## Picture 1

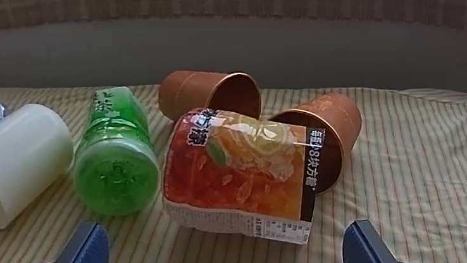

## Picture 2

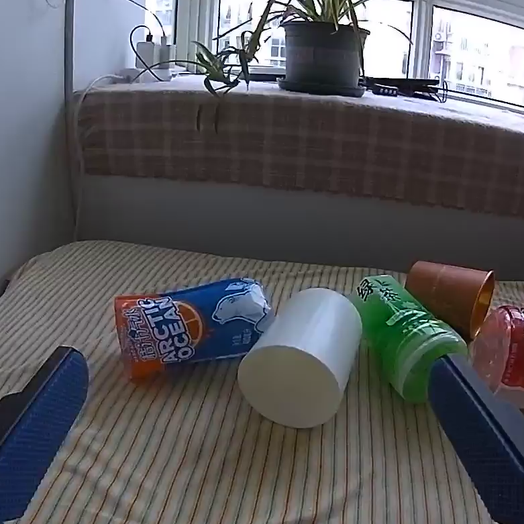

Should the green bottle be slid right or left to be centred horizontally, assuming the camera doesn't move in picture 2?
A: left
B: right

A

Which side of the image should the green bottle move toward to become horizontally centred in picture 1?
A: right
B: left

A

